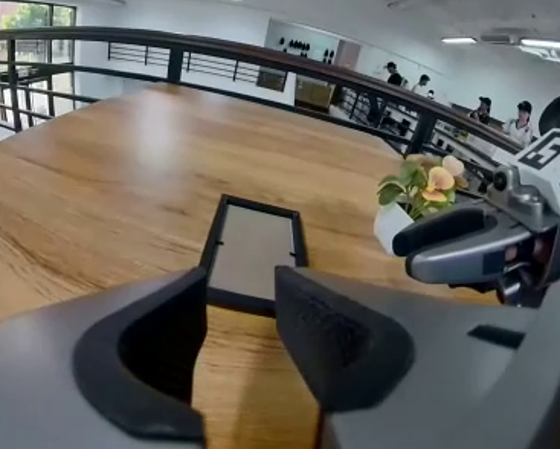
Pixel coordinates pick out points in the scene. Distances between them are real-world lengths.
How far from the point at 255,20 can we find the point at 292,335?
20.260ft

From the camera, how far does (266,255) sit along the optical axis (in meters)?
0.259

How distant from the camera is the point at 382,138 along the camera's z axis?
1.057 metres

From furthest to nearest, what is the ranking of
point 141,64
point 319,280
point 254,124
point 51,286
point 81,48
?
1. point 141,64
2. point 81,48
3. point 254,124
4. point 51,286
5. point 319,280

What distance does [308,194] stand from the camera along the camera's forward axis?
1.312ft

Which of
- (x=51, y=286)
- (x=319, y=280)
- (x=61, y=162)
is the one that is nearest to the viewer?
(x=319, y=280)

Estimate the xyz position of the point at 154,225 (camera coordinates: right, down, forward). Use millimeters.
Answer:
(-141, 6, 243)

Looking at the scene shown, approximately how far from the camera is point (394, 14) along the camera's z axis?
3738 millimetres

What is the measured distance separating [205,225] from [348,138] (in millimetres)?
689

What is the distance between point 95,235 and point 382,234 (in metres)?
0.371

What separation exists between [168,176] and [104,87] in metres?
5.690

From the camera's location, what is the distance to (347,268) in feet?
0.971

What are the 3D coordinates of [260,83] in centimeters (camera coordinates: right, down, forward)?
(-40.6, -349.9, 501.2)

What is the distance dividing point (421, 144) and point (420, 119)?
0.408 ft

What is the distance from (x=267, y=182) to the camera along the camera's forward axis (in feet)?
1.283

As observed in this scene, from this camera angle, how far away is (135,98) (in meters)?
0.518

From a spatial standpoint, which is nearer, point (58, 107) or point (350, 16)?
point (58, 107)

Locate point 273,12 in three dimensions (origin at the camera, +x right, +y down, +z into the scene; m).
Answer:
(0.063, -4.804, 3.891)

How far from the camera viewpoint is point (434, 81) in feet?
16.171

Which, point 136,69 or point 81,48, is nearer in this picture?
point 81,48

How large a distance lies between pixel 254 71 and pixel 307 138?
17.935 ft

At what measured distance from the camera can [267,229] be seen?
291 millimetres

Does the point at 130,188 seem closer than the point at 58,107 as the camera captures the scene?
Yes
